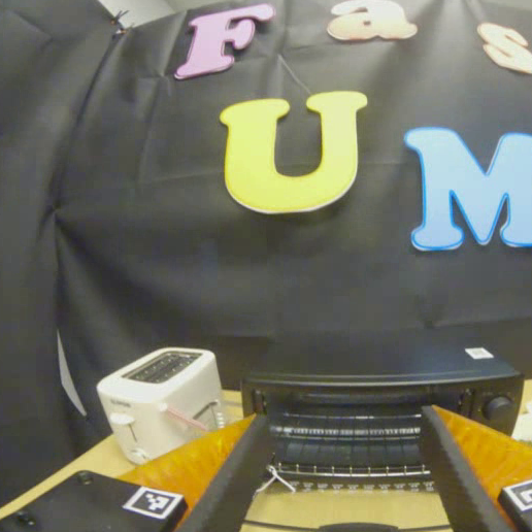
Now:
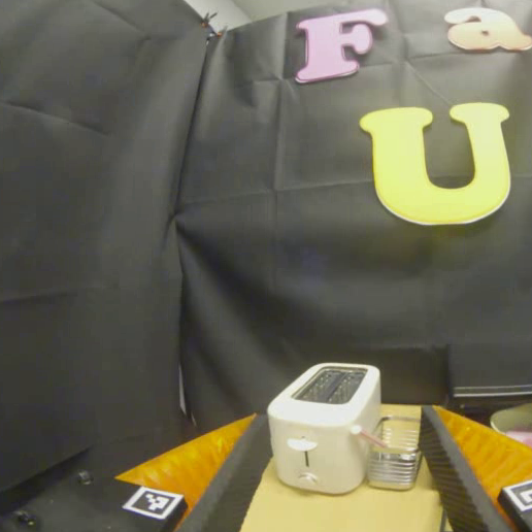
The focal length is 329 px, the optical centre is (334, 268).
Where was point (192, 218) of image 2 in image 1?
[68, 210]
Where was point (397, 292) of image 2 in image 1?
[242, 280]
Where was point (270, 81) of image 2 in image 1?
[152, 78]
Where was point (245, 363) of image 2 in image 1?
[113, 349]
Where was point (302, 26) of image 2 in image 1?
[194, 23]
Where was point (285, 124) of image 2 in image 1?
[156, 119]
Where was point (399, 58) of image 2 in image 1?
[274, 51]
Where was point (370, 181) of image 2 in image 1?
[222, 172]
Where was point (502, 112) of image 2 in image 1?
[361, 100]
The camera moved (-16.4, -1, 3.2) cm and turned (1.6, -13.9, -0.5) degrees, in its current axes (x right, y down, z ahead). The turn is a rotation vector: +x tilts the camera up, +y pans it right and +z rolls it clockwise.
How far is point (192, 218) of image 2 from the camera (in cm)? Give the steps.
Match in image 1: (68, 210)
Lens distortion: too large to triangulate
Estimated depth ≈ 78.9 cm
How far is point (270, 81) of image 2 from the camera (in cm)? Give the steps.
Match in image 1: (152, 78)
Lens distortion: too large to triangulate
Estimated depth ≈ 83.4 cm
